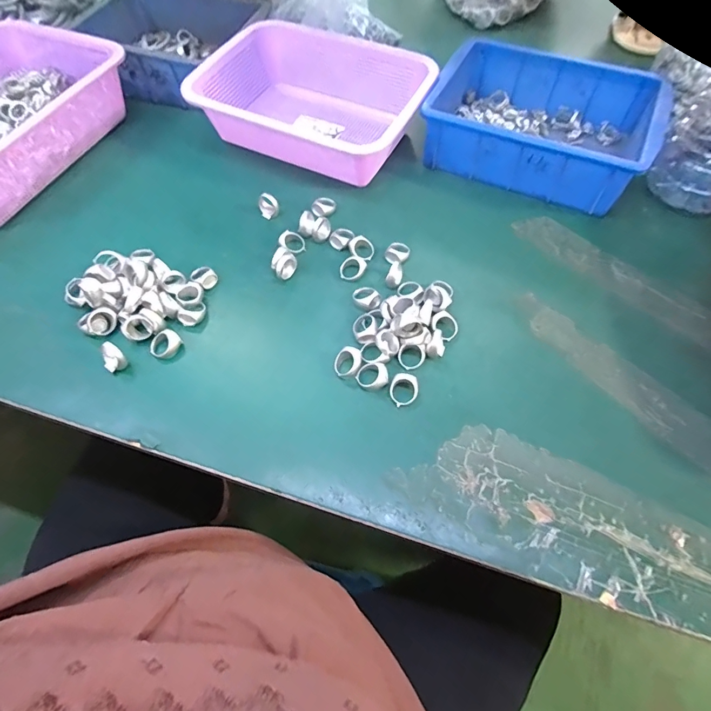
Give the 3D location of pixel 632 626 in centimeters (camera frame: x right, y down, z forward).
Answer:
(57.1, 55.9, 86.8)

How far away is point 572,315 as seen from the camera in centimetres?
41.3

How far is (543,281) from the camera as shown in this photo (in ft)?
1.41

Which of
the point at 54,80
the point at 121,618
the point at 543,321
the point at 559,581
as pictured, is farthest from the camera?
the point at 54,80

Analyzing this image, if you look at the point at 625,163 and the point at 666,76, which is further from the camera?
the point at 666,76

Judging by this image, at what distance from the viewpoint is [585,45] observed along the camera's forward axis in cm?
67.3

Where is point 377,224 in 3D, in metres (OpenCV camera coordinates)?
(0.026, -0.151, 0.486)

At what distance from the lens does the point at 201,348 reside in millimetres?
401

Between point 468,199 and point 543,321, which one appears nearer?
point 543,321

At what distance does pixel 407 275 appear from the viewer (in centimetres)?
43.9

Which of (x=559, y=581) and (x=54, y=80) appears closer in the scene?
(x=559, y=581)

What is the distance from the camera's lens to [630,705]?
2.710 feet

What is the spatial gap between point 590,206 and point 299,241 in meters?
0.32

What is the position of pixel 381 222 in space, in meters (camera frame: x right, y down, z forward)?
(0.030, -0.154, 0.488)

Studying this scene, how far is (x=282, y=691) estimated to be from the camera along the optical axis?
0.565 ft

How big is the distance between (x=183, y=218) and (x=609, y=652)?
111.2cm

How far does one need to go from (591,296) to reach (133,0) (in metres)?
0.77

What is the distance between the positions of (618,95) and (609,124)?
0.03m

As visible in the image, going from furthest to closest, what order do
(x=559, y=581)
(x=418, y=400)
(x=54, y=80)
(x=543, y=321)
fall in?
1. (x=54, y=80)
2. (x=543, y=321)
3. (x=418, y=400)
4. (x=559, y=581)

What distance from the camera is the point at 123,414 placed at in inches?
14.64

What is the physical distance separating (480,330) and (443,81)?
1.005ft

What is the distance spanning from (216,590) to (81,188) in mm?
499

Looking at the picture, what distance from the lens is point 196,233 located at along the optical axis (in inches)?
18.63
